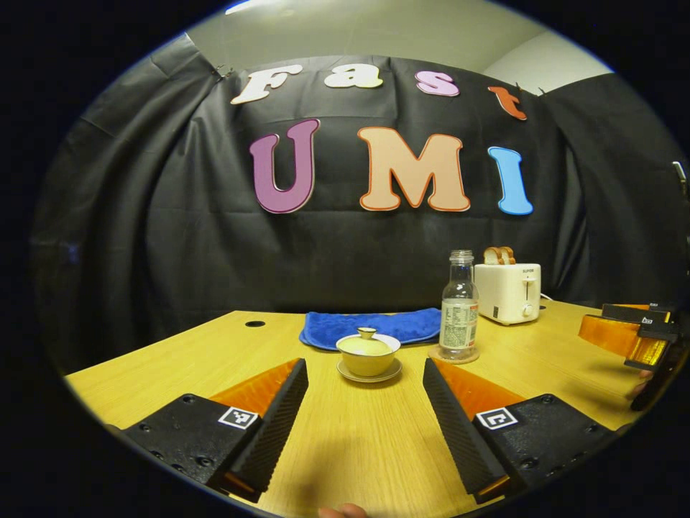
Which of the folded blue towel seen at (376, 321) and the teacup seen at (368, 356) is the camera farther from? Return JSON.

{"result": "folded blue towel"}

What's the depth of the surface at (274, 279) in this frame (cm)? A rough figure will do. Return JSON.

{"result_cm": 67}

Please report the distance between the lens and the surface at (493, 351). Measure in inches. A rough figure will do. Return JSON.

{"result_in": 12}

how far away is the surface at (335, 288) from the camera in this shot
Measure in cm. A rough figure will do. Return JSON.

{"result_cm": 67}

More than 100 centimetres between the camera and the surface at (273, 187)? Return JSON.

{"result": false}

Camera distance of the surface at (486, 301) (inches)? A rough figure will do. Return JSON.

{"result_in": 20}

